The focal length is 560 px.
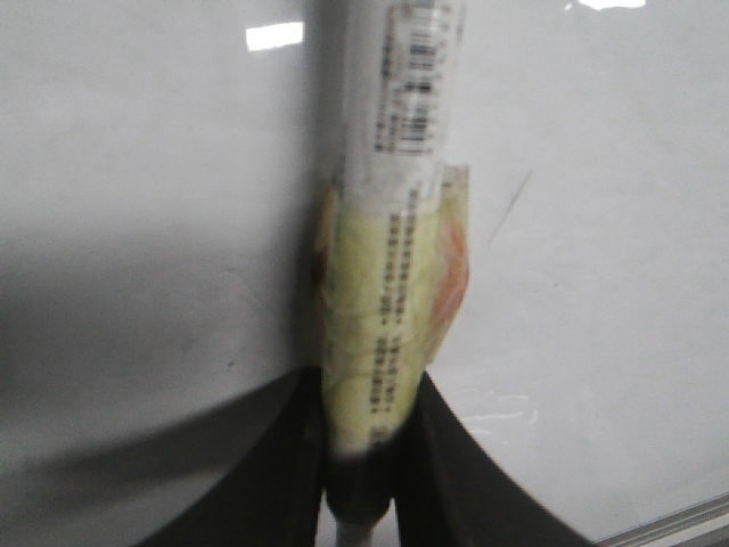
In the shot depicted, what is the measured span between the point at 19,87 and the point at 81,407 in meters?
0.059

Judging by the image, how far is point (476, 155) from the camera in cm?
10.6

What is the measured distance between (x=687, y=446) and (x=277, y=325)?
14.3 cm

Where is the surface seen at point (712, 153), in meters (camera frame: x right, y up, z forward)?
(0.075, 0.021, 0.122)

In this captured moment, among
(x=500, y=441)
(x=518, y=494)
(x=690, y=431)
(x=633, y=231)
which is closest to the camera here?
(x=518, y=494)

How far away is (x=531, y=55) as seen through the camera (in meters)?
0.099

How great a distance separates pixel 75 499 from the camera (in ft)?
0.384

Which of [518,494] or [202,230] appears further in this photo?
[202,230]

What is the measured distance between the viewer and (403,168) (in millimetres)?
74

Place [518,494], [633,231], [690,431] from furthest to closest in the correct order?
1. [690,431]
2. [633,231]
3. [518,494]

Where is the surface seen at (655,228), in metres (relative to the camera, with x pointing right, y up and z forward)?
(0.066, 0.005, 0.128)

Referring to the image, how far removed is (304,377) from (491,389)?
2.12 inches

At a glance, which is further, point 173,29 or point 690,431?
point 690,431

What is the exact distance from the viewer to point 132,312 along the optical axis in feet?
0.330

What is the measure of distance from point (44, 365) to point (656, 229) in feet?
0.423

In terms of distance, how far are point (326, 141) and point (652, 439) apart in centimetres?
13.9

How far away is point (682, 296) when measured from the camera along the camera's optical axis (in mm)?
142

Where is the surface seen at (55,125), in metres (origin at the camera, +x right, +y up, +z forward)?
(-0.047, 0.019, 0.086)

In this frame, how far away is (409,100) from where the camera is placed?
7.1 centimetres

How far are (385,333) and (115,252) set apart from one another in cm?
4.9

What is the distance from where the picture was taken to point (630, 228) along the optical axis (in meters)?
0.126

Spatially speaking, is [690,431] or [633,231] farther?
[690,431]

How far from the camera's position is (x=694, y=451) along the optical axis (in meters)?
0.179
